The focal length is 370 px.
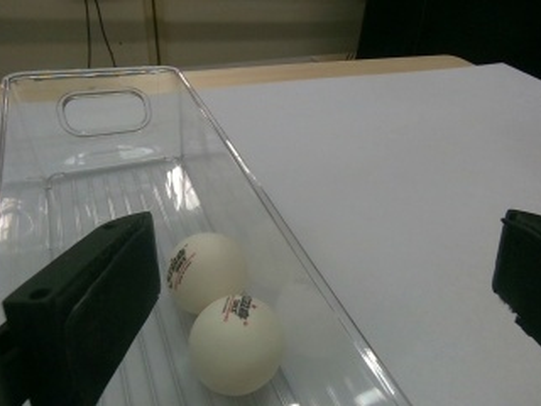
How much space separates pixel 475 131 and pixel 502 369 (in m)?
0.292

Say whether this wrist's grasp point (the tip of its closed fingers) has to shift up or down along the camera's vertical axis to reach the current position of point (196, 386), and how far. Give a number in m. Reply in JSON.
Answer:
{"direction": "down", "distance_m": 0.075}

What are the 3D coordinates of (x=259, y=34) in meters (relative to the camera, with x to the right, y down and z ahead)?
(-0.045, -0.711, 1.552)

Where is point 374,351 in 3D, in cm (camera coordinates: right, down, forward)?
(5.4, 7.7, 18.7)

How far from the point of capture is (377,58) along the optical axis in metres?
1.408

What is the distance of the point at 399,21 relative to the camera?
125.9 centimetres

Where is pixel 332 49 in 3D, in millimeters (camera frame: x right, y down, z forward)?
(299, -737, 1752)

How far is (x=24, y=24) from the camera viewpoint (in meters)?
1.203

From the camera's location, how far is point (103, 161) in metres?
0.280

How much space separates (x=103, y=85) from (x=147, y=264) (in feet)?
0.654

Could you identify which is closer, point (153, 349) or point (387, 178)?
point (153, 349)

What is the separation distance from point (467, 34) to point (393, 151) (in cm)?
97.2

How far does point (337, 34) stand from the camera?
1714 mm

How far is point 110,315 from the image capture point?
0.232ft

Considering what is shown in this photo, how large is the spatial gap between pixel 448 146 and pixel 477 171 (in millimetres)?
44

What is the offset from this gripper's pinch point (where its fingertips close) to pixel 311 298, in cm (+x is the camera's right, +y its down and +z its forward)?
(0.0, 2.7, 1.9)

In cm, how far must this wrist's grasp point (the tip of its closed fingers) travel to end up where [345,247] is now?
13.5

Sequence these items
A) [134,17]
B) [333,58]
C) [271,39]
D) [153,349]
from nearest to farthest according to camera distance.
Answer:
[153,349]
[134,17]
[271,39]
[333,58]

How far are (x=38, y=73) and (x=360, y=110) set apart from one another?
0.299 metres

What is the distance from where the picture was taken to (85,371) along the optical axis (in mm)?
63

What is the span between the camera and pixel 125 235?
0.077 m

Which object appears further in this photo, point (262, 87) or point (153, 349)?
point (262, 87)

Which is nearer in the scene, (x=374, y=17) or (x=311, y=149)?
(x=311, y=149)

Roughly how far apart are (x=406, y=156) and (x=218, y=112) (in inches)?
7.32

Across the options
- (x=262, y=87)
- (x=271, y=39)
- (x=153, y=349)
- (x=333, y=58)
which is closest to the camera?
(x=153, y=349)

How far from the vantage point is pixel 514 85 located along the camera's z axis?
1.742 ft

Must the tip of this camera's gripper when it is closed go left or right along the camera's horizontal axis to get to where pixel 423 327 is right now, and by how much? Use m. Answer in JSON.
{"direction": "right", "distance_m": 0.070}
